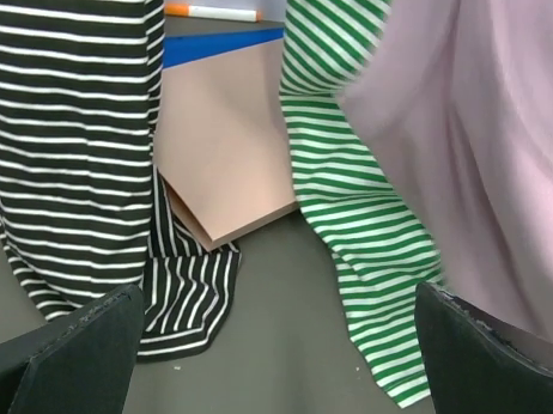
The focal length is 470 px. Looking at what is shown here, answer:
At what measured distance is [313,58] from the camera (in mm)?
350

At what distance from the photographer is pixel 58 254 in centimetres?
27.9

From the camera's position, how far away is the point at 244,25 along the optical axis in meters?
0.613

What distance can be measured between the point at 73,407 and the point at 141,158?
178mm

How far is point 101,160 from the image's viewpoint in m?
0.256

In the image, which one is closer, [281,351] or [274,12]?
[281,351]

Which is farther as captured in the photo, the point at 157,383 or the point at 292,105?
the point at 292,105

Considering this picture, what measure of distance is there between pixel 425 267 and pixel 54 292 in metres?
0.272

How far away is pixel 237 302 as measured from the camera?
1.168 feet

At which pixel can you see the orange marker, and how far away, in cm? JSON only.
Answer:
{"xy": [211, 12], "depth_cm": 61.3}

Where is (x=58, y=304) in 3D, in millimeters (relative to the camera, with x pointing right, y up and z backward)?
(-144, -64, -303)

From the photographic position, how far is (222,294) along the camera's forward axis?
346mm

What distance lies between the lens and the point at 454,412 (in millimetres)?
112

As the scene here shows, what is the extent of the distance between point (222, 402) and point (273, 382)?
0.126 feet

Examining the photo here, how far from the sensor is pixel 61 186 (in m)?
0.264

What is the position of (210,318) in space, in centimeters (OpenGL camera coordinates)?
(-4.8, -8.0, -33.2)

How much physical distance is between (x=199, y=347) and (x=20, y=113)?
185 millimetres

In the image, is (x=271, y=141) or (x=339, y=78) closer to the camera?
(x=339, y=78)
